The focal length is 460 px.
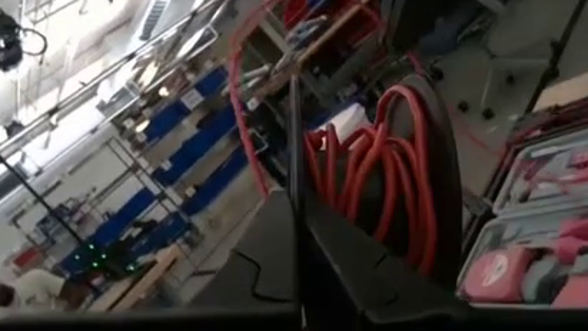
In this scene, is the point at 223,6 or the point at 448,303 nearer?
the point at 448,303

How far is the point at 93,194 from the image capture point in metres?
4.772

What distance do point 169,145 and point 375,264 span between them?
4734 mm

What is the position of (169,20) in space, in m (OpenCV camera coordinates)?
(-1.387, -1.607, 4.979)

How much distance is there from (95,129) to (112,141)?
9.50 inches

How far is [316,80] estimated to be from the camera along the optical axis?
3475 mm

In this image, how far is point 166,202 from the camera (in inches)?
186.96

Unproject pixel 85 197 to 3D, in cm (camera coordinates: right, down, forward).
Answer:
(-220.0, 33.1, 475.7)

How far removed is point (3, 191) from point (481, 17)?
4.531 metres

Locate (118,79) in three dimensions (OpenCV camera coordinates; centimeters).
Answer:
(-195.5, -95.1, 496.8)

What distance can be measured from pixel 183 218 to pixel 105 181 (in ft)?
3.109

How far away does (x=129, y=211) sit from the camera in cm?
469.0

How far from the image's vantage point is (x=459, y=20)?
2785 millimetres

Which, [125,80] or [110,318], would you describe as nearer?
[110,318]

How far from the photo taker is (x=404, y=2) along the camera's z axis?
0.753ft

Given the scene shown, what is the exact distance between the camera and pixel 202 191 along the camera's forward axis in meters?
4.854

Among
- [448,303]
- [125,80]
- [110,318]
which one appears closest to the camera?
[110,318]

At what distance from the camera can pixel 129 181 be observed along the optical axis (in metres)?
4.817

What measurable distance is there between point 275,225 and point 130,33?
5404mm

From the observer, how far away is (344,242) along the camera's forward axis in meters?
0.079

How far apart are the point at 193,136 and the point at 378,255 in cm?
460.1

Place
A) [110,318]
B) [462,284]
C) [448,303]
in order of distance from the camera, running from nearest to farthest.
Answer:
[110,318] < [448,303] < [462,284]

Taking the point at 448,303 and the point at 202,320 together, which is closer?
the point at 202,320
